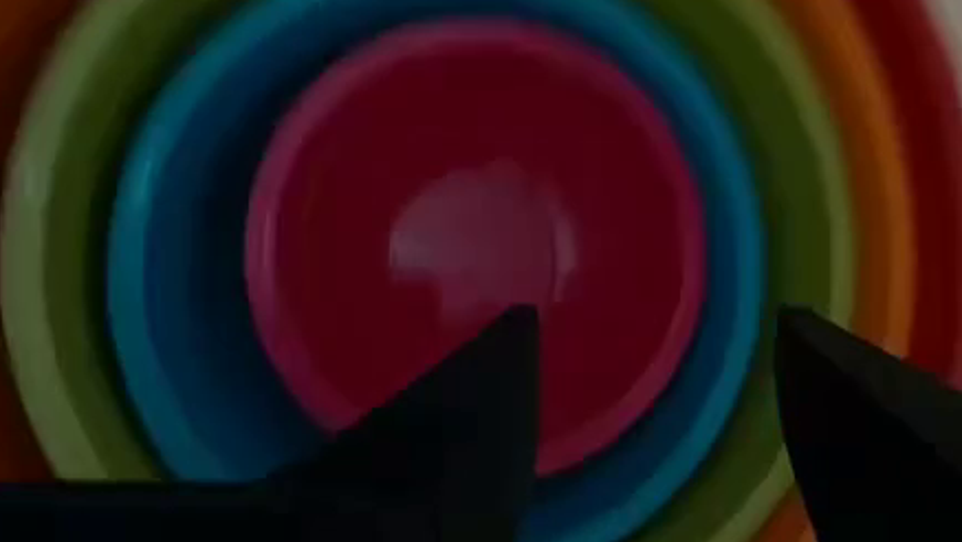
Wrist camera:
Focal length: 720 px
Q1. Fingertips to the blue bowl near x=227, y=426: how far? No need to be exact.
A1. 12 cm

